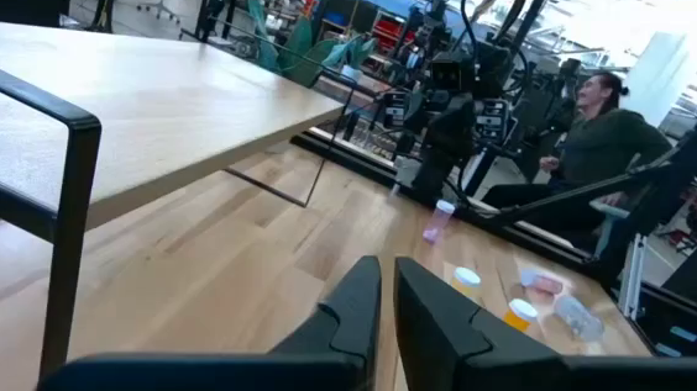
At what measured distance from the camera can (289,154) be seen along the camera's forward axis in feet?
2.348

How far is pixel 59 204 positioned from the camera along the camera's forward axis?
12.4 centimetres

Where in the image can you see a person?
[601, 128]

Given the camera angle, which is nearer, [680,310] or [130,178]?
[130,178]

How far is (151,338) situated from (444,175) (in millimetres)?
583

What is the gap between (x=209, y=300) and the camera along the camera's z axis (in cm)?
32.6

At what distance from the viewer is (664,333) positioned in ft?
2.368

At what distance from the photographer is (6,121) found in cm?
16.7

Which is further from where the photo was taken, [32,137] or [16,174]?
[32,137]

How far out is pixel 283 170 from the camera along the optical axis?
637 mm

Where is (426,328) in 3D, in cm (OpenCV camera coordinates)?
(1.5, 2.5, 7.4)

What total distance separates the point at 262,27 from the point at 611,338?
0.701 metres

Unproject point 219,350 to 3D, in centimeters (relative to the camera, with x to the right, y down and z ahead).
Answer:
(-9.3, 11.3, 28.7)

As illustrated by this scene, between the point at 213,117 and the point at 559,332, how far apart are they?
0.486 meters

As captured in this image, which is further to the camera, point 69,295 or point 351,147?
point 351,147

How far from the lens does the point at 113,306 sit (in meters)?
0.285

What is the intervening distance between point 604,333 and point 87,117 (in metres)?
0.654

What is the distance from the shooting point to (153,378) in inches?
1.34
